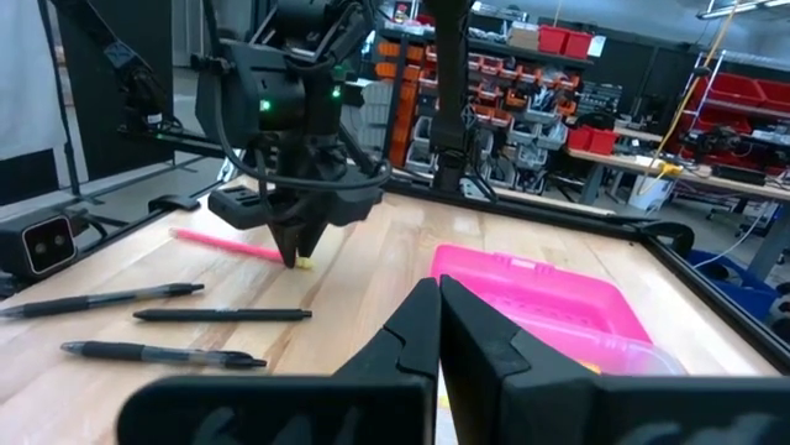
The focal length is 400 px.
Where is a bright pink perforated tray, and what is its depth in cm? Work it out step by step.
Pixel: (531, 289)
Edges: (431, 269), (630, 310)
Size in pixels = sqrt((630 - 431)^2 + (310 - 269)^2) = 203 px
Physical size ≈ 21.7 cm
Depth = focal length * physical size / size in pixels = 400 * 21.7 / 203 = 42.8 cm
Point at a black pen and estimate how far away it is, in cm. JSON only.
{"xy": [89, 302], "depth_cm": 32.3}
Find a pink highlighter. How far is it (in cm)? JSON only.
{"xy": [231, 246], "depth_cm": 44.6}
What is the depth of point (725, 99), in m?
3.28
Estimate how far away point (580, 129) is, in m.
2.10
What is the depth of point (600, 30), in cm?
363.3
